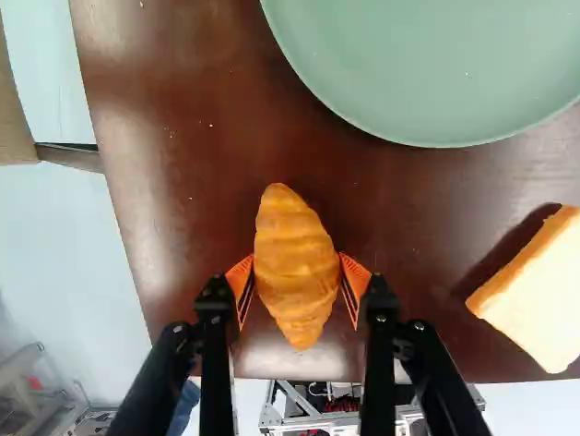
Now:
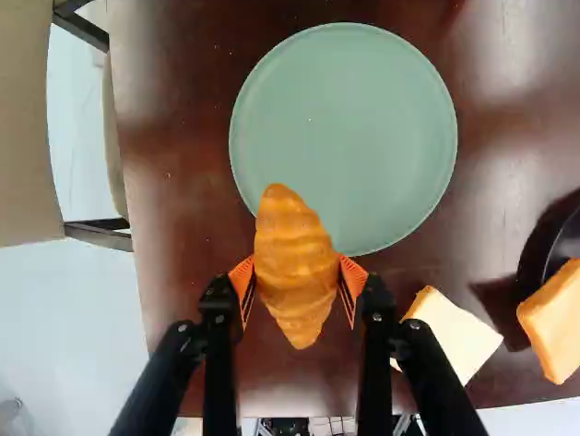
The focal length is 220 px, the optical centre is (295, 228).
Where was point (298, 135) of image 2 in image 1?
out of view
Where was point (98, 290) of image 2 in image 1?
[104, 239]
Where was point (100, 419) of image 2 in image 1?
[120, 361]
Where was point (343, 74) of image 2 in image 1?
out of view
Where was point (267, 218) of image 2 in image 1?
moved
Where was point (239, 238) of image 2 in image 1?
[263, 120]
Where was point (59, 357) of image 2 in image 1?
[74, 305]
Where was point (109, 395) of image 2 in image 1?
[126, 340]
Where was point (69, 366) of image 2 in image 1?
[85, 313]
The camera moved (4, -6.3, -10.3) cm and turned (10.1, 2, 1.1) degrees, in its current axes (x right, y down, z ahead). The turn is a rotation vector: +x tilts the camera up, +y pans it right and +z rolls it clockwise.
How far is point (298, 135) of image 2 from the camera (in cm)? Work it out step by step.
In image 1: out of view, so can't triangulate
Estimated depth ≈ 25.2 cm
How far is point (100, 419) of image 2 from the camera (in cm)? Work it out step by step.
In image 1: (120, 361)
Lens distortion: too large to triangulate
Estimated depth ≈ 121.1 cm
